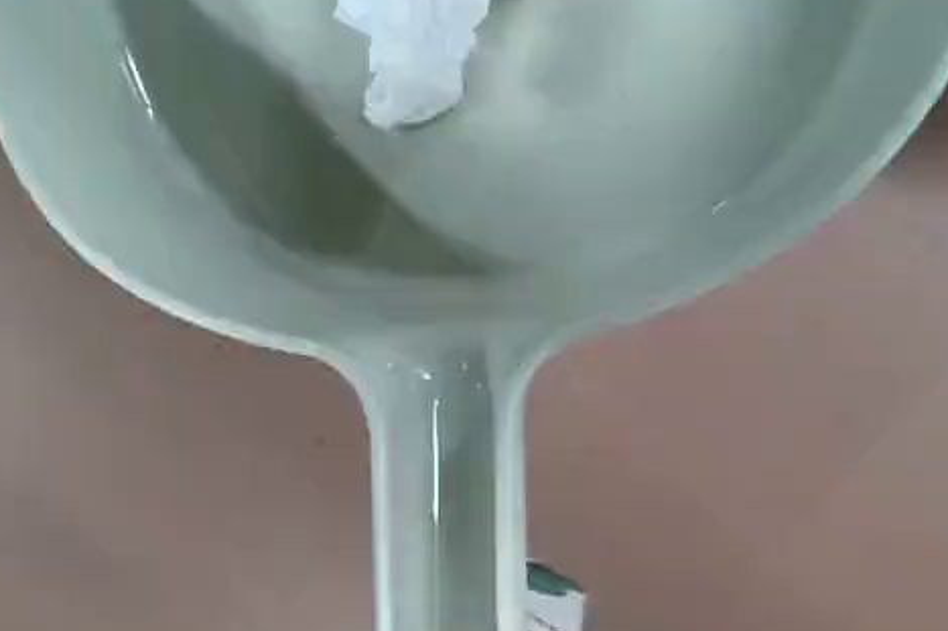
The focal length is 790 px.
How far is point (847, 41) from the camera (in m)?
0.178
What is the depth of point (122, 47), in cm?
19.3
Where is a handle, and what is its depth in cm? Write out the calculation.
Pixel: (445, 410)
Edge pixels: (378, 617), (524, 613)
Size in pixels = sqrt((524 - 378)^2 + (617 - 613)^2) = 146 px
Actual size: about 2.7 cm
Distance from the camera = focal length * actual size / size in pixels = 790 * 2.7 / 146 = 14.6 cm
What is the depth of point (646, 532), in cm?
41.8
